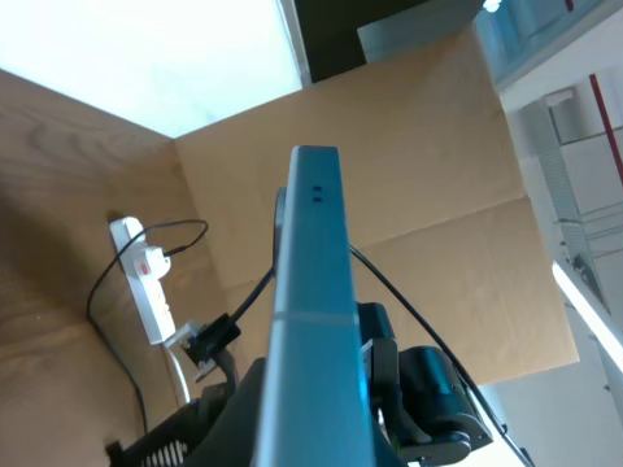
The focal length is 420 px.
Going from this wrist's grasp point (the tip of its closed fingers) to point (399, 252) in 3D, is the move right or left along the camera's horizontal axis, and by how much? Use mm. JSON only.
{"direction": "right", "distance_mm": 217}

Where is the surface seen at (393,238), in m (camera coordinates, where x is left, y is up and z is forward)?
(-0.199, -0.011, 1.038)

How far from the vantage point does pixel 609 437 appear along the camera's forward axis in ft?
11.668

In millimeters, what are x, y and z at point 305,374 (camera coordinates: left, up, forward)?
(1, -22, 66)

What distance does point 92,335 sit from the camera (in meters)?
0.528

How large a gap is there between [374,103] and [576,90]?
277.3cm

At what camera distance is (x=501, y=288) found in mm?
1021

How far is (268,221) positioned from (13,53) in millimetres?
662

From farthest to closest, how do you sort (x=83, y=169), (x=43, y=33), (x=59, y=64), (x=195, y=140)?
(x=195, y=140) → (x=83, y=169) → (x=59, y=64) → (x=43, y=33)

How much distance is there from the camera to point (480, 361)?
3.411 ft

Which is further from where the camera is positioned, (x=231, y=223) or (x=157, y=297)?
(x=231, y=223)

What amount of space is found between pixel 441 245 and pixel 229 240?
531 mm

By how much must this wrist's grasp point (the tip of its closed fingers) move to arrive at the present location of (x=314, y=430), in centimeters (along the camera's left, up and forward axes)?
(-0.6, 0.7, -3.7)

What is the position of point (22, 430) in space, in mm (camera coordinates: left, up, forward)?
(275, -187, 385)

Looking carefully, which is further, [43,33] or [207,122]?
[207,122]

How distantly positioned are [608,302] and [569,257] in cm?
46.2

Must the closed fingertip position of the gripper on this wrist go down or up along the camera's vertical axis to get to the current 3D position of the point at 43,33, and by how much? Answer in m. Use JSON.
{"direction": "up", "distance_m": 0.267}

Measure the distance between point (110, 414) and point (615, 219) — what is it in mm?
3564

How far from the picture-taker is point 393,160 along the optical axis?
1020mm

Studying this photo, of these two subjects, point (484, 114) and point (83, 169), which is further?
point (484, 114)

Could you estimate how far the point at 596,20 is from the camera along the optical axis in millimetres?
1437

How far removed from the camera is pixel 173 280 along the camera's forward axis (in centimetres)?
81.9

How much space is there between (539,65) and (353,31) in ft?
4.504

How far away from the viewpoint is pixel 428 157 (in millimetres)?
1011

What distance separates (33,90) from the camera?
55.8 cm

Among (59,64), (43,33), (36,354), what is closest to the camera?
(36,354)

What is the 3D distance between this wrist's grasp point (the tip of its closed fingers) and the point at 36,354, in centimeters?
44.9
